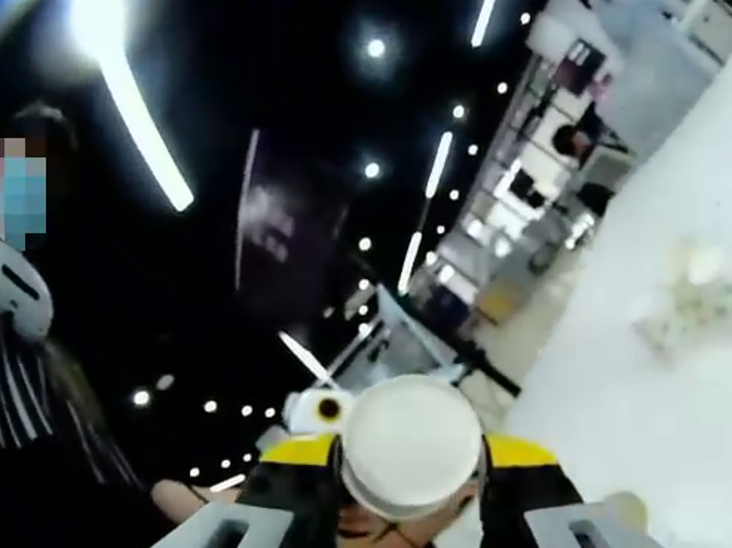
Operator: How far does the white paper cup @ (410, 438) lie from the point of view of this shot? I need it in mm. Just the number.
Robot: 94
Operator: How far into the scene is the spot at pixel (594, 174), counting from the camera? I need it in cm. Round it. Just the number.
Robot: 156
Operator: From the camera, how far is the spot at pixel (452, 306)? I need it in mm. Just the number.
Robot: 5650
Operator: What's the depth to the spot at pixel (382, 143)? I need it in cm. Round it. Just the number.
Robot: 353
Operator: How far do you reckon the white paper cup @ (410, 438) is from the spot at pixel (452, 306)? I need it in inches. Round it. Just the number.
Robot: 228
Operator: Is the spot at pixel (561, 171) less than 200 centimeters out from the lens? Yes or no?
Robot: No.
